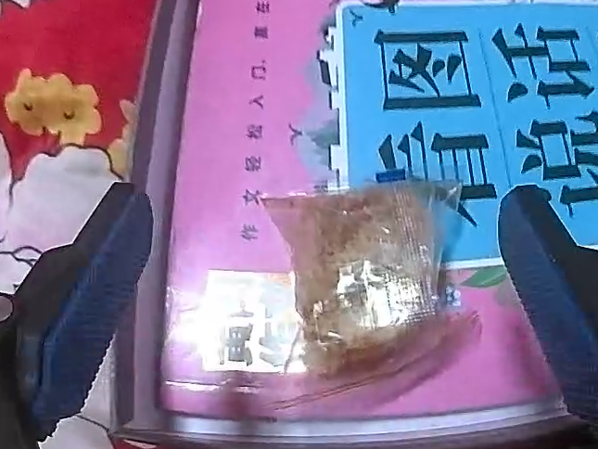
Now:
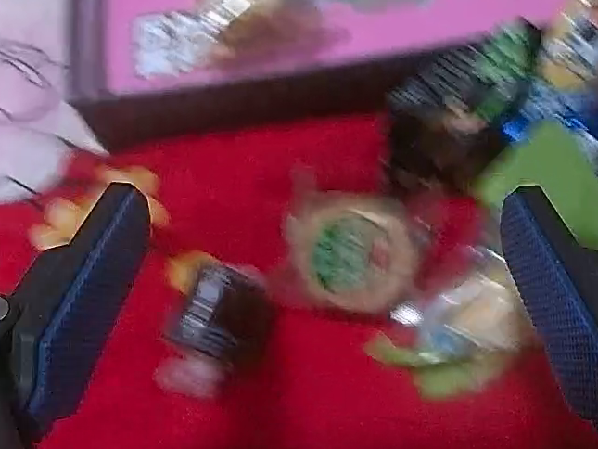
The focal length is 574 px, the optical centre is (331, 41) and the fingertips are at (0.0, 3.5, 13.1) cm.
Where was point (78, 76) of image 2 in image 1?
[129, 393]
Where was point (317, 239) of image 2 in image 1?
out of view
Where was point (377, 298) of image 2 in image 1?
out of view
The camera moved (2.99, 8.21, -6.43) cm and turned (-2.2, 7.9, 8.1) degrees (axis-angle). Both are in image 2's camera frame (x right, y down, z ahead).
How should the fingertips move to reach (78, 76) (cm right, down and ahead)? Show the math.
Same point in image 1: (129, 393)
Lens distortion: too large to triangulate
Estimated depth ≈ 18.4 cm
Right of the camera ≈ -8.7 cm
Down from the camera ≈ 1.2 cm
From the fingertips = (right, down, depth) − fingertips = (-8.7, 1.2, 18.4) − (0.0, 3.5, 13.1) = (-8.7, -2.3, 5.3) cm
Would the fingertips close on that exact spot? no
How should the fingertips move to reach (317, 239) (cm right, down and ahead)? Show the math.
Same point in image 1: out of view, so can't triangulate
Estimated depth ≈ 16.8 cm
Right of the camera ≈ -0.4 cm
Down from the camera ≈ 6.0 cm
From the fingertips = (right, down, depth) − fingertips = (-0.4, 6.0, 16.8) − (0.0, 3.5, 13.1) = (-0.4, 2.5, 3.7) cm
Would the fingertips close on that exact spot? no
